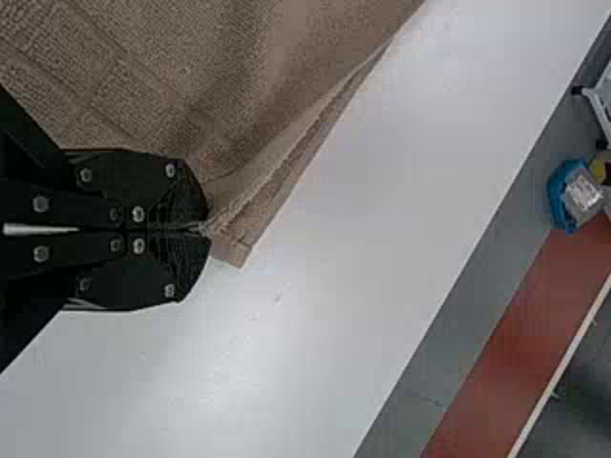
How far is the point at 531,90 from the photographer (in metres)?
0.353

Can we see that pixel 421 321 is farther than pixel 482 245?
No

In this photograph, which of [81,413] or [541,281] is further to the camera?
[541,281]

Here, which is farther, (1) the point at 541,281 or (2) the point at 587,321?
(2) the point at 587,321

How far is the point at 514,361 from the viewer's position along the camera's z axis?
203.8cm

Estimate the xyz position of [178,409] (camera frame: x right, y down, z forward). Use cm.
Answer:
(-8.0, 11.4, 27.1)

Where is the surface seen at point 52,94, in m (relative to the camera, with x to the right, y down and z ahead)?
(-0.113, -0.061, 0.199)

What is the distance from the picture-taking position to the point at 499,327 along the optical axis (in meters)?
1.879

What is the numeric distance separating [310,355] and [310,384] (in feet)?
0.084

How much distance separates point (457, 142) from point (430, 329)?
1.441m

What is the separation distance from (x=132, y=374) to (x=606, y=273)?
282.2 centimetres

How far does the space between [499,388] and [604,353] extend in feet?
3.963

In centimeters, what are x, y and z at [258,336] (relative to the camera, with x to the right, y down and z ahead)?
(-3.1, 7.3, 28.6)

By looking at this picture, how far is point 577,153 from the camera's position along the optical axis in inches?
71.43

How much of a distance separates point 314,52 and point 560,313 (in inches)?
96.02

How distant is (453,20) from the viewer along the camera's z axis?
0.292 meters

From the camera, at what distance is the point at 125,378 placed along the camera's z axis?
0.250 meters

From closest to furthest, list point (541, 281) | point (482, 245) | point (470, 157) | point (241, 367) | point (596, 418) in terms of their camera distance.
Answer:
point (241, 367) → point (470, 157) → point (482, 245) → point (541, 281) → point (596, 418)

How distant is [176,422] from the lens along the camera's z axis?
10.76 inches

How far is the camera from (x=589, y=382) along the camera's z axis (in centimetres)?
260.9

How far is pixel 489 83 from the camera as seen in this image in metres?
0.326

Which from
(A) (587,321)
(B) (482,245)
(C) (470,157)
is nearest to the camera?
(C) (470,157)

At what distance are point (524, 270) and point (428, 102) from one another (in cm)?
183.9
